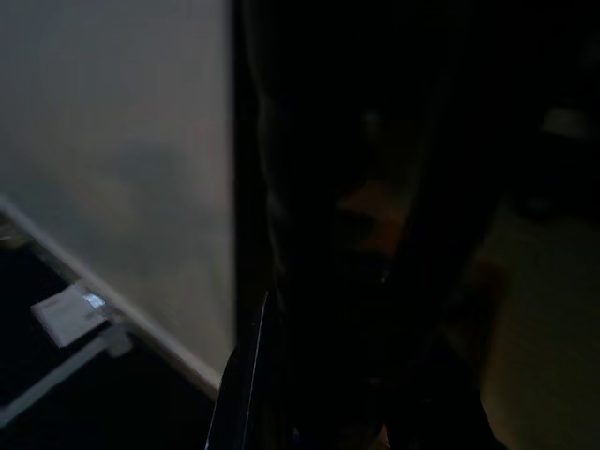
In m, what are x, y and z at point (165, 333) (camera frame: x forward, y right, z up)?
(0.556, -0.201, -0.167)

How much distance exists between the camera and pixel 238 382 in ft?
0.229

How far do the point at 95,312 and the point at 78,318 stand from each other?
1.04 inches

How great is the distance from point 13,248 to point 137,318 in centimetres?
38.0

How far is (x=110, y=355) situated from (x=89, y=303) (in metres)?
0.113

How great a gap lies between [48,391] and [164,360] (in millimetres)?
162

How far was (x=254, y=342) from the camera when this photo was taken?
75mm

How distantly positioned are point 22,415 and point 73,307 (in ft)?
0.577

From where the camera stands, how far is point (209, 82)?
272 millimetres

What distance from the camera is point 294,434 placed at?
0.257ft

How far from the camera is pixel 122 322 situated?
2.013ft

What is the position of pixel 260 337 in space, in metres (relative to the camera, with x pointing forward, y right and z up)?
(0.075, -0.008, -0.023)

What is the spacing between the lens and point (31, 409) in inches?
20.73

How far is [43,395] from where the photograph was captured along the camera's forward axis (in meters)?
0.541

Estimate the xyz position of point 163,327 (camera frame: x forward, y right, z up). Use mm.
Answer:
(550, -202, -157)

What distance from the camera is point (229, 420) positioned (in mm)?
63

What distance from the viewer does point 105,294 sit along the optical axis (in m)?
0.603
